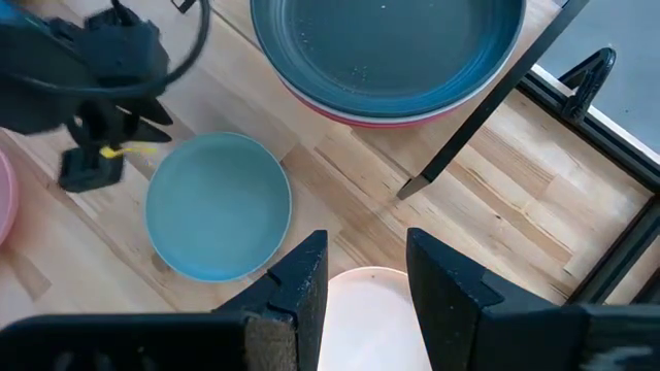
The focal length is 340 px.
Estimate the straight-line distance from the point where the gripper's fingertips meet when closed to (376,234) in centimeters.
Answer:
31.6

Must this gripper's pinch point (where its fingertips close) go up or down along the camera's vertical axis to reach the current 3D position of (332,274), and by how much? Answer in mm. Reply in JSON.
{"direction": "down", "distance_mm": 92}

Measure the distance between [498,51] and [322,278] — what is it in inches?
8.31

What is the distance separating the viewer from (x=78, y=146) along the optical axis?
285mm

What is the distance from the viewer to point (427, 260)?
84 millimetres

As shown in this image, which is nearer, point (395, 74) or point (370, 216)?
point (395, 74)

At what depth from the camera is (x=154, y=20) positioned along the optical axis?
47.3 centimetres

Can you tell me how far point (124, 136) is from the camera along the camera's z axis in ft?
0.997

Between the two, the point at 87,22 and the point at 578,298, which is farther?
the point at 578,298

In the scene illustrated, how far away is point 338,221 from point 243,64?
0.820 ft

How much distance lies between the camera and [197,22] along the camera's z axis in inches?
18.48

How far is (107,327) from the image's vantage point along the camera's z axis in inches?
1.36

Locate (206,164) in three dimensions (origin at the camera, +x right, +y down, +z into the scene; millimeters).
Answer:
(-171, -29, 439)

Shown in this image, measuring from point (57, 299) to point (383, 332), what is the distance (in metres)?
0.423

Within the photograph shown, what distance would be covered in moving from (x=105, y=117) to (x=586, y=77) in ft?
1.702

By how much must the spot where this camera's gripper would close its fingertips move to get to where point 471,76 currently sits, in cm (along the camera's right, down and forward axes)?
(8.0, -9.2, 11.4)

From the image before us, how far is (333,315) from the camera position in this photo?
410 millimetres

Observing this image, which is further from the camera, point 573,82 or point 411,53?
point 573,82

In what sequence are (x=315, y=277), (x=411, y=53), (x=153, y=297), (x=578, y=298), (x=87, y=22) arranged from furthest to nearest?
(x=153, y=297)
(x=578, y=298)
(x=87, y=22)
(x=411, y=53)
(x=315, y=277)

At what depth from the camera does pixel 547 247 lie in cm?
40.5

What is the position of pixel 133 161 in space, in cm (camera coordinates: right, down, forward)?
(-27.5, -3.4, 45.0)

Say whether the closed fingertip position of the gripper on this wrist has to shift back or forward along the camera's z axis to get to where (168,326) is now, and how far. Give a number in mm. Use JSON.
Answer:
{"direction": "back", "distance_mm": 75}

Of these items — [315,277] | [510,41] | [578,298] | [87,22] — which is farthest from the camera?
[578,298]

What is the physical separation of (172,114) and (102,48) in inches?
7.52

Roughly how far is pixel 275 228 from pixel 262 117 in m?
0.148

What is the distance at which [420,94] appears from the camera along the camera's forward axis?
23.1 centimetres

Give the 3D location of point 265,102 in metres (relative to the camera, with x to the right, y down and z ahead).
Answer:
(-0.095, -0.112, 0.449)
